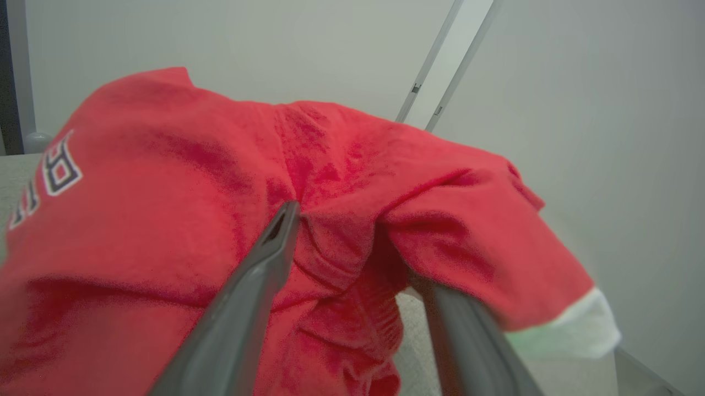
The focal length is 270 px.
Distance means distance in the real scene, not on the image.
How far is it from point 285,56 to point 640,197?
33.99 inches

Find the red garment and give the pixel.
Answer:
(165, 209)

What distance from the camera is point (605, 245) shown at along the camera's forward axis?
598 millimetres

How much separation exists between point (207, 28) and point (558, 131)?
2.628ft

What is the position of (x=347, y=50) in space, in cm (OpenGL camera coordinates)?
(-0.9, 41.4, -75.2)

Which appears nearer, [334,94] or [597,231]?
[597,231]

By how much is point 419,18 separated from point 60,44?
0.690 metres

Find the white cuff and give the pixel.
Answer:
[567,329]

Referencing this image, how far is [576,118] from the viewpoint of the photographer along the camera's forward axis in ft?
2.004

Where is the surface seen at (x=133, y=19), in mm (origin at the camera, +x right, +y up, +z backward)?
(-341, 281, -403)

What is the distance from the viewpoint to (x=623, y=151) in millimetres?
566

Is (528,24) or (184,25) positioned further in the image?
(528,24)

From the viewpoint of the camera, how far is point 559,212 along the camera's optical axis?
25.80 inches

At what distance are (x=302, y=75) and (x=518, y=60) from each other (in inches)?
21.69

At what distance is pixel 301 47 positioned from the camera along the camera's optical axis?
65.3 centimetres

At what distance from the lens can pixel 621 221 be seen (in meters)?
0.578

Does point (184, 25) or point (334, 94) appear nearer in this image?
point (184, 25)

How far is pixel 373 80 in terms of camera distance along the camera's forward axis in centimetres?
77.3

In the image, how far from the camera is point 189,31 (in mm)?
469
